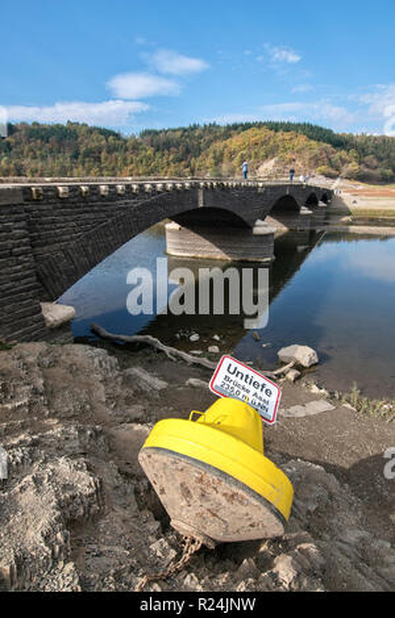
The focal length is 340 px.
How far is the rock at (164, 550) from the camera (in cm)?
301.0
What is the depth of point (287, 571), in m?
2.896
